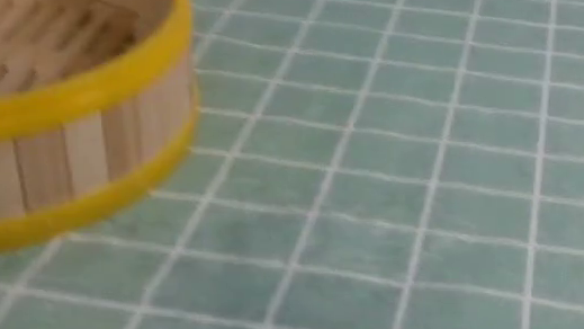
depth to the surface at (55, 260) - 17.0 inches
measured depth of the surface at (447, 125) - 21.3 inches
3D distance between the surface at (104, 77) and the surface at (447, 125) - 7.6 inches
